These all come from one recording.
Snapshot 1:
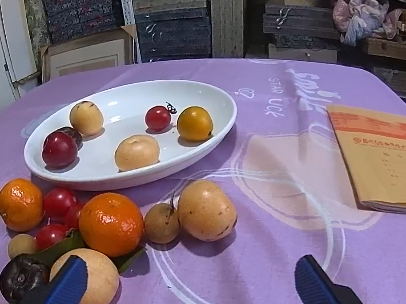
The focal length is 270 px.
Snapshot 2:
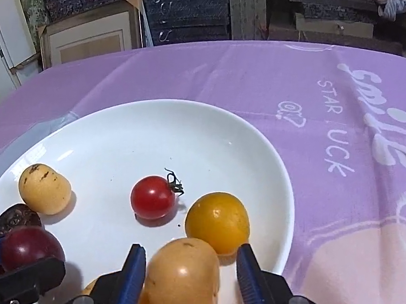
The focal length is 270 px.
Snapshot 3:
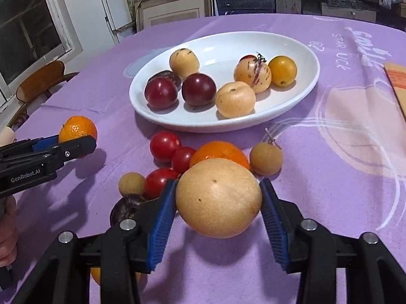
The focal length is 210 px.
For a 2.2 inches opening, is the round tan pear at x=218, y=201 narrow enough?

Yes.

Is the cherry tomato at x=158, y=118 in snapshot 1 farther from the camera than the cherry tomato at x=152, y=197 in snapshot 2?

Yes.

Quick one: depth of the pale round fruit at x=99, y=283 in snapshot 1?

Roughly 5.9 inches.

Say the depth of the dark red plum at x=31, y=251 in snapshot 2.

Roughly 5.2 inches.

